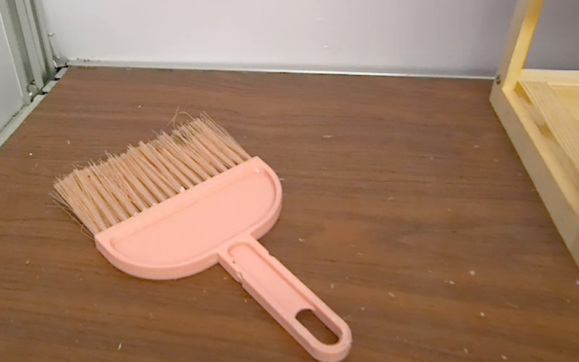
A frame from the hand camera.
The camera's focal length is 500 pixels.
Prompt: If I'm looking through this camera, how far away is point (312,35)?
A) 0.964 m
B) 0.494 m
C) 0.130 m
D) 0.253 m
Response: B

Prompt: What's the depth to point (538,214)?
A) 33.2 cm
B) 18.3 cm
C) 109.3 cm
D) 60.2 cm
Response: A

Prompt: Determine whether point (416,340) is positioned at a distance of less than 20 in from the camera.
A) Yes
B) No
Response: A

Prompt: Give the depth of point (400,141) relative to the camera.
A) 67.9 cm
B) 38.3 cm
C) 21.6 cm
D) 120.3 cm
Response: B

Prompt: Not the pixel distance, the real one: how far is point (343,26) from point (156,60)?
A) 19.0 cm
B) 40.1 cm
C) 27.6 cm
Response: A

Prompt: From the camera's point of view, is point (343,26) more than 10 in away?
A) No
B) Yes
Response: B

